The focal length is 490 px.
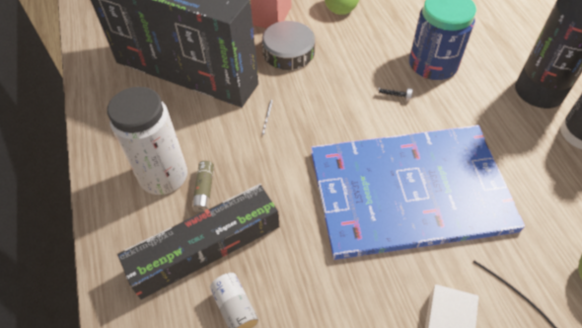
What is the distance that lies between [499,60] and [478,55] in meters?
0.03

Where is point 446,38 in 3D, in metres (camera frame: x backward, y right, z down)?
(-0.696, 0.220, -0.177)

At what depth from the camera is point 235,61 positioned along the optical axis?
668 mm

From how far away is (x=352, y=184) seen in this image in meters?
0.64

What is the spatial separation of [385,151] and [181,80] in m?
0.33

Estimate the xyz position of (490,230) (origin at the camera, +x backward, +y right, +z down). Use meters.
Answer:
(-0.600, 0.247, 0.082)

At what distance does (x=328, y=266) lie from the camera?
1.947 feet

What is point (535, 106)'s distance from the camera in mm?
734

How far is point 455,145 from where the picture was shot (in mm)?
677

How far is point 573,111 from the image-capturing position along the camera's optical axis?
674mm

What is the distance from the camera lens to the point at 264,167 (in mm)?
680

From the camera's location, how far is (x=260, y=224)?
0.59 m

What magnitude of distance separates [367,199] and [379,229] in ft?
0.15

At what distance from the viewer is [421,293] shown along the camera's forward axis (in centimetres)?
57.1

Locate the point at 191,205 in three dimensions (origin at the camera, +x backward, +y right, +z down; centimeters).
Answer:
(-64.8, -13.0, 5.4)

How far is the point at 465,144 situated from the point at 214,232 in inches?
14.26
